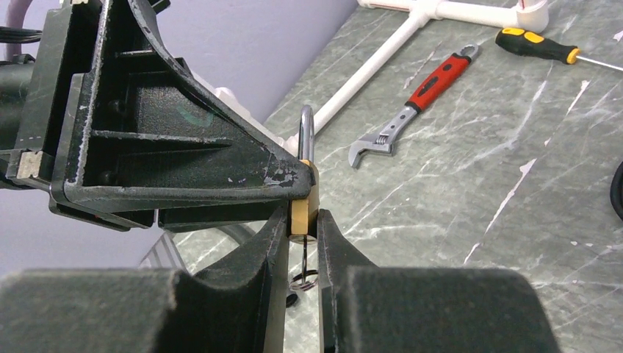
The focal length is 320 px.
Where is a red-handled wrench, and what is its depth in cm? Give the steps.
Pixel: (375, 143)
Edges: (353, 166), (477, 55)
Apparent span = √((477 - 353)² + (166 - 55)²) = 166 px
Actual span ≈ 24.3 cm
Depth = focal length × actual span / apparent span = 320 × 24.3 / 166 = 46.8 cm
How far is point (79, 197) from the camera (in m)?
0.104
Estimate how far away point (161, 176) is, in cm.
12.2
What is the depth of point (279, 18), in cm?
66.2
